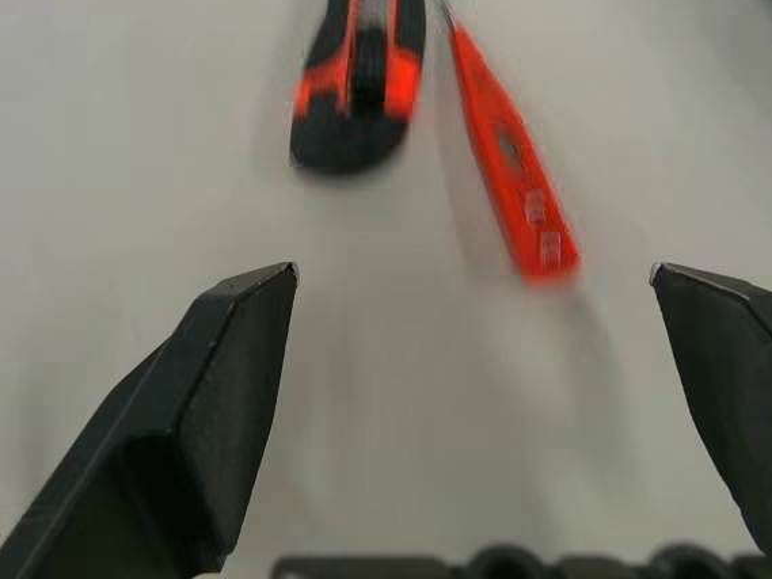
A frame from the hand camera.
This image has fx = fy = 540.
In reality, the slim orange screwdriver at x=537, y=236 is 1.7 centimetres wide.
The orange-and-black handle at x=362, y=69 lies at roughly 15.8 centimetres from the camera.
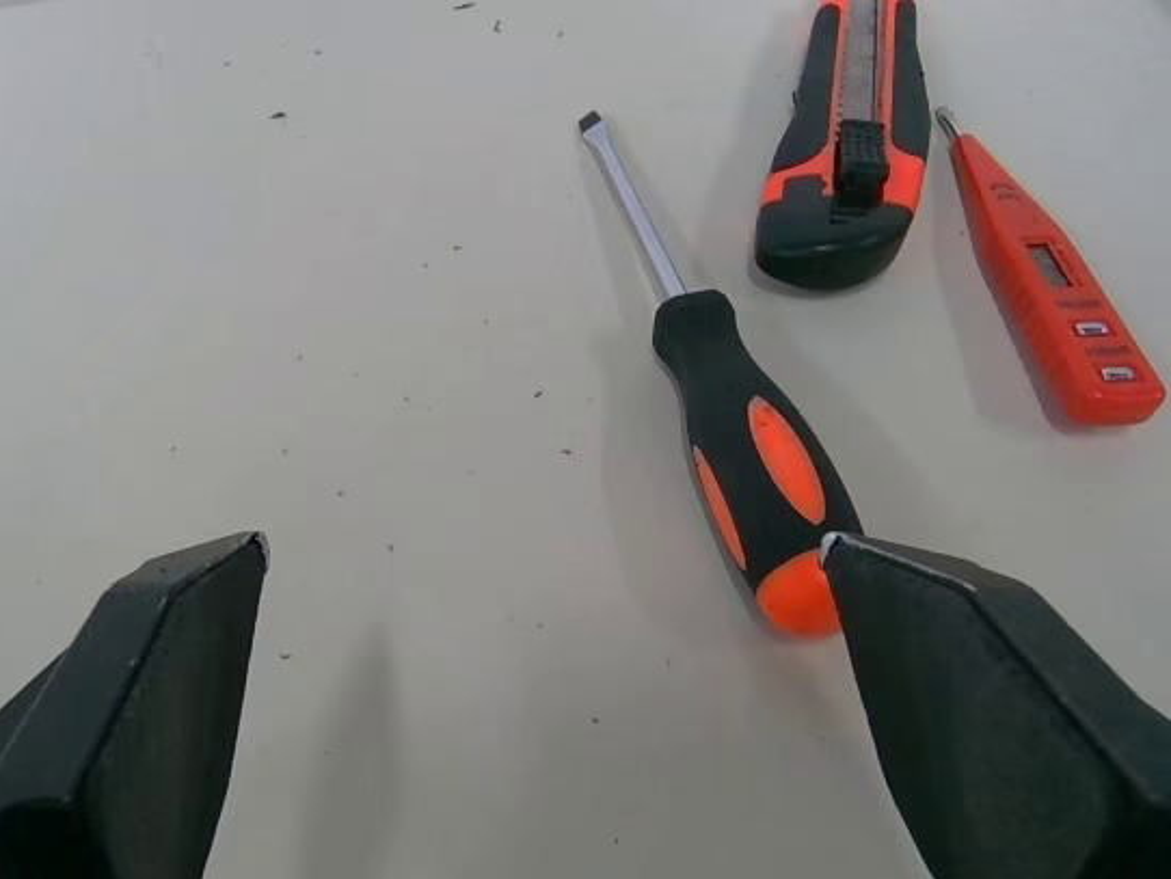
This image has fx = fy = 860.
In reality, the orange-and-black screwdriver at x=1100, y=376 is 1.9 centimetres wide.
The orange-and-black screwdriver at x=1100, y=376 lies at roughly 17.0 centimetres from the camera.
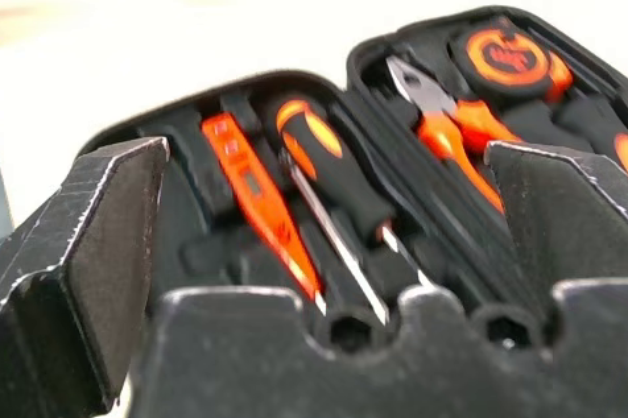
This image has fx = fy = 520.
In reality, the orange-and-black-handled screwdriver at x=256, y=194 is 1.7 centimetres wide.
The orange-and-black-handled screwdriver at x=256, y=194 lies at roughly 23.6 centimetres from the camera.
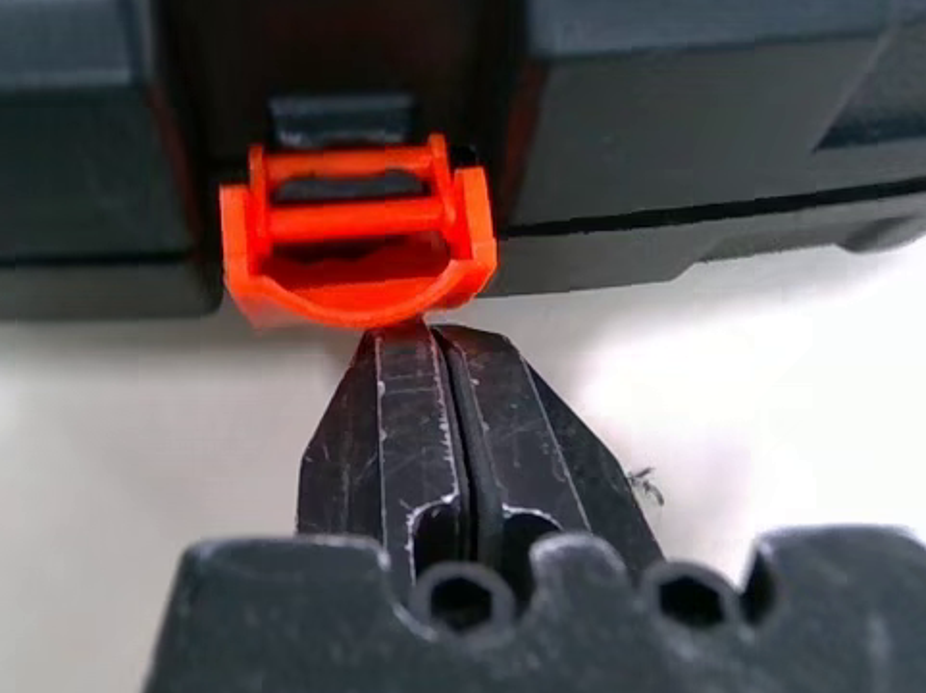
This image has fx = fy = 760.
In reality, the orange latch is 1.8 centimetres wide.
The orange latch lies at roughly 7.9 centimetres from the camera.
